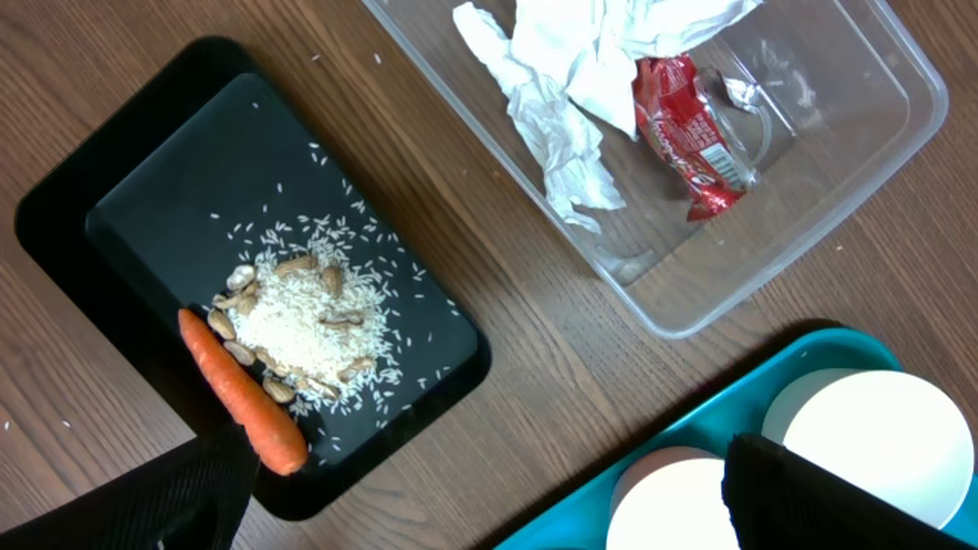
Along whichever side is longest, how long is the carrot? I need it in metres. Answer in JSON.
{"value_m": 0.130}
